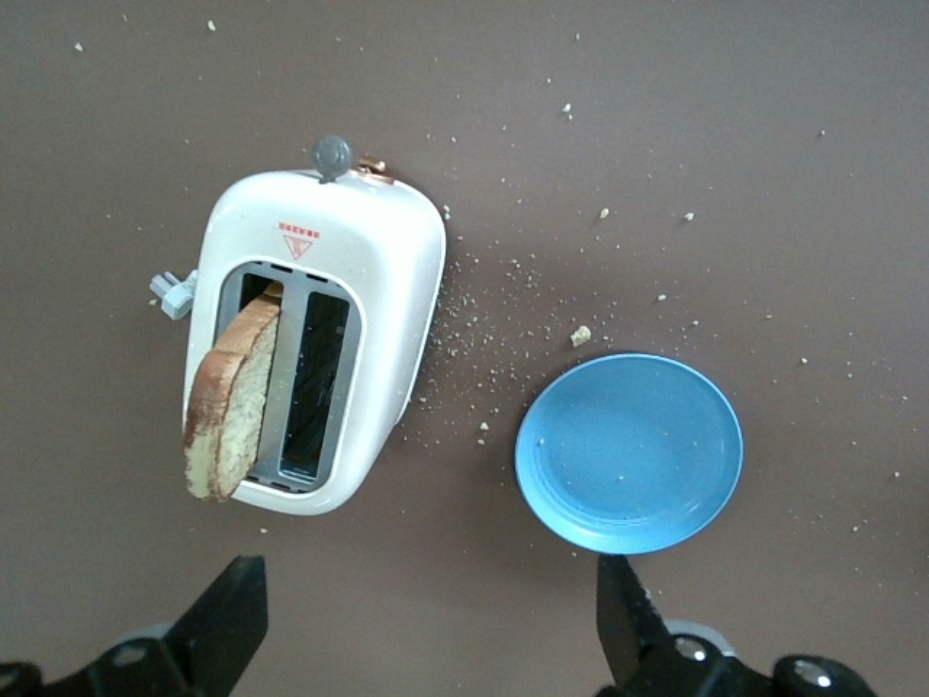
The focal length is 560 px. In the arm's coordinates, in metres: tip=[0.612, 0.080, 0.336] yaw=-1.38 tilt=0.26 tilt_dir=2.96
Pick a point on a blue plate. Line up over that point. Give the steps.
Blue plate: at (629, 453)
Spot straight below the gripper: (494, 297)
Error right in the image: about 0.122 m
Error up in the image: about -0.144 m
Image right, in the arm's axes = (cos(yaw), sin(yaw)) = (cos(-1.38), sin(-1.38)) = (0.190, -0.982)
Image up, in the arm's axes = (-sin(yaw), cos(yaw)) = (0.982, 0.190)
Move = error right * image right + error up * image up = 0.122 * (0.190, -0.982) + (-0.144) * (0.982, 0.190) = (-0.118, -0.147) m
New position = tip + move = (0.612, 0.080) + (-0.118, -0.147) = (0.494, -0.067) m
Length of the move = sqrt((-0.118)^2 + (-0.147)^2) = 0.189 m
Already lined up (within 0.02 m)? 0.189 >= 0.02, so no
